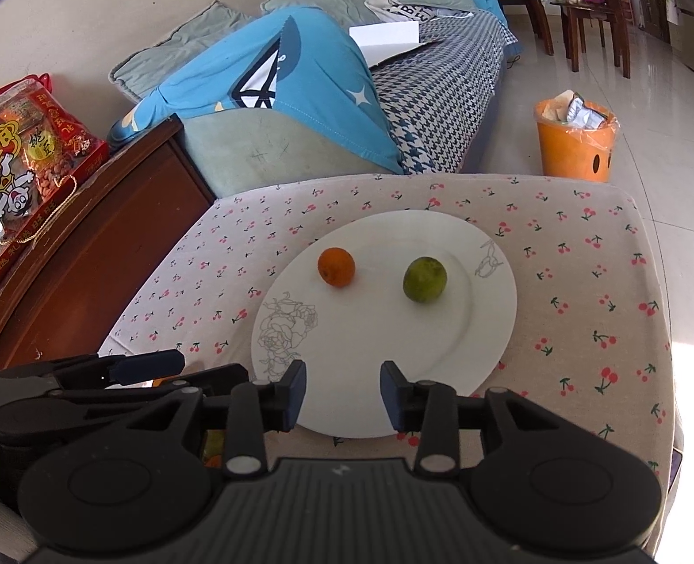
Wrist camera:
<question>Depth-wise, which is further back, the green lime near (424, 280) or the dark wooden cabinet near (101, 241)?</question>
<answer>The dark wooden cabinet is deeper.</answer>
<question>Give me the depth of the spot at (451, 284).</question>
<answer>Looks like 23.4 centimeters.</answer>
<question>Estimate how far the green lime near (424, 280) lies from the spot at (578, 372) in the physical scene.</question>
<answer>I get 12.1 centimeters.</answer>
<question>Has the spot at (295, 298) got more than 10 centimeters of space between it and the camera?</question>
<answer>yes</answer>
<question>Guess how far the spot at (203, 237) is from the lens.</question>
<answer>I'd say 44.4 centimeters.</answer>
